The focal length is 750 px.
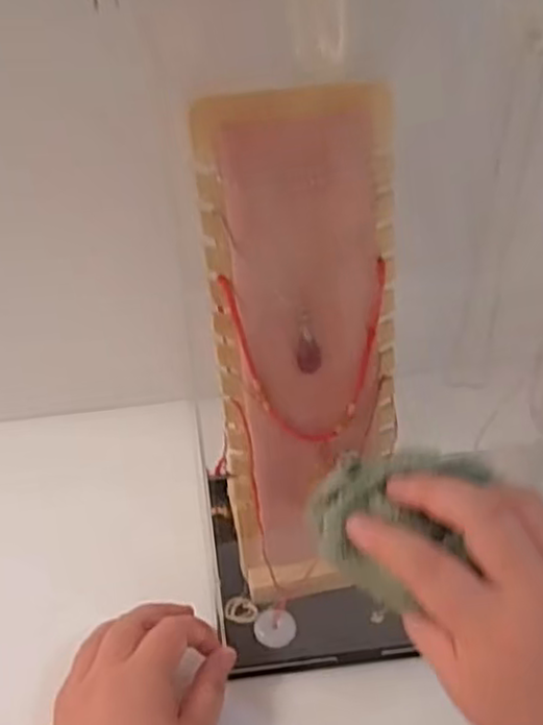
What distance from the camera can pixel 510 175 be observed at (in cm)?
51.2

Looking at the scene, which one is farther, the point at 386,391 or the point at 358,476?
the point at 386,391

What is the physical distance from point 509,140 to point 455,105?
0.137ft

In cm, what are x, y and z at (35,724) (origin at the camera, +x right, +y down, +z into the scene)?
(-12.7, 19.7, 39.9)

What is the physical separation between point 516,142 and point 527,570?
32.1cm

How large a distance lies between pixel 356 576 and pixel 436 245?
1.033ft

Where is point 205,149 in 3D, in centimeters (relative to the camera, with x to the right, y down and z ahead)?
(-2.8, -9.4, 35.1)

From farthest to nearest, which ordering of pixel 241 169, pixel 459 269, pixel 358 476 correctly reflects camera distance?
pixel 459 269
pixel 241 169
pixel 358 476

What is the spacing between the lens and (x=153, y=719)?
343 mm

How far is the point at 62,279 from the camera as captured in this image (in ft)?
1.689

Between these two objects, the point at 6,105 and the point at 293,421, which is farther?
the point at 6,105

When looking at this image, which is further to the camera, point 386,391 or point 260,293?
point 386,391

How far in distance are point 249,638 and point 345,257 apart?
224mm

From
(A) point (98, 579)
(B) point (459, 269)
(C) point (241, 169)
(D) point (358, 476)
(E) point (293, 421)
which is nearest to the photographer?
(D) point (358, 476)

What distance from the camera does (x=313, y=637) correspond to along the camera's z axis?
42.7cm

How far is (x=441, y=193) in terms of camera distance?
53.8 cm

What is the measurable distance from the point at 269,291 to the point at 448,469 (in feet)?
0.441

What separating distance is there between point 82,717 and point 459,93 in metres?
0.433

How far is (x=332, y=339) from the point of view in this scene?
38.9 centimetres

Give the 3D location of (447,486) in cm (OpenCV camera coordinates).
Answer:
(6.8, 4.8, 28.4)

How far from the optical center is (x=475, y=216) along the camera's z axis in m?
0.536

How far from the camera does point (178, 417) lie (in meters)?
0.546

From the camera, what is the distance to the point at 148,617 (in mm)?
398
